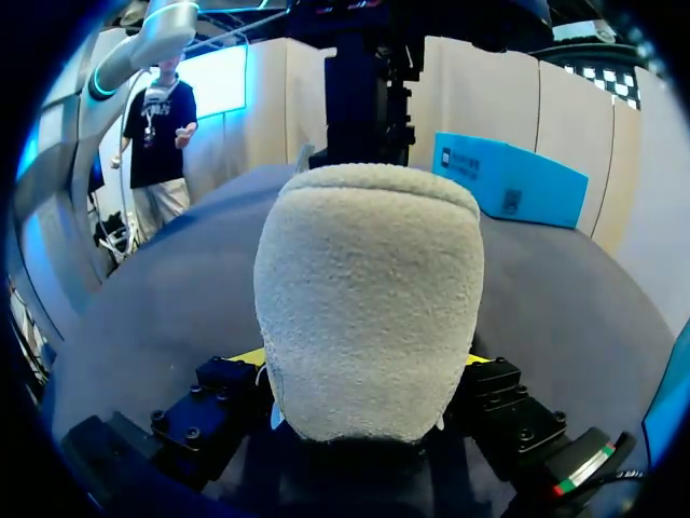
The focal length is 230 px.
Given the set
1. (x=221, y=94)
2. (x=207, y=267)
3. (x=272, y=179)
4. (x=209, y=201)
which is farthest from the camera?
(x=221, y=94)

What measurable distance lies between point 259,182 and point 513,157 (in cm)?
59.7

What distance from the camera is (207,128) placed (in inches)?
55.06

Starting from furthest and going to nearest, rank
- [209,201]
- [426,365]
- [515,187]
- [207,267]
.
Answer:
[209,201] > [515,187] > [207,267] > [426,365]

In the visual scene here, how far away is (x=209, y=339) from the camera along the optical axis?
140 mm

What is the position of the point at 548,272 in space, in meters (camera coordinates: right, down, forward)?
(0.244, 0.009, 0.221)

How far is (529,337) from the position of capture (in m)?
0.144

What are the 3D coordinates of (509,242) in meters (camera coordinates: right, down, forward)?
(0.221, -0.034, 0.283)

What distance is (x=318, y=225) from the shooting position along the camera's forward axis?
50 millimetres

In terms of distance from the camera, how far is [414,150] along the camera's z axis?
1.553 meters

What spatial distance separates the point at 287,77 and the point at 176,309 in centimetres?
205.6

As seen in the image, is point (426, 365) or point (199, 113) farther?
point (199, 113)

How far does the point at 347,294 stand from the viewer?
51 mm

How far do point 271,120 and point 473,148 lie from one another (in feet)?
6.016

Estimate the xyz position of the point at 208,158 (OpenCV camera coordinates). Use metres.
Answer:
(-1.388, -0.982, 1.567)

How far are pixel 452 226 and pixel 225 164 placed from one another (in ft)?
7.290

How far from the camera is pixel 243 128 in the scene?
4.987 feet

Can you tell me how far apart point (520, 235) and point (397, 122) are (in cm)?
29.3

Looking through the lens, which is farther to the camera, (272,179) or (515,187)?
(272,179)

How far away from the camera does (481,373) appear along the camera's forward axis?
0.221 ft

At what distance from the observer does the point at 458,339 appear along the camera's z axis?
55mm

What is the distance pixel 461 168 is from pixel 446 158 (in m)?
0.094

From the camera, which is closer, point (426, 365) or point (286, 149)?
point (426, 365)
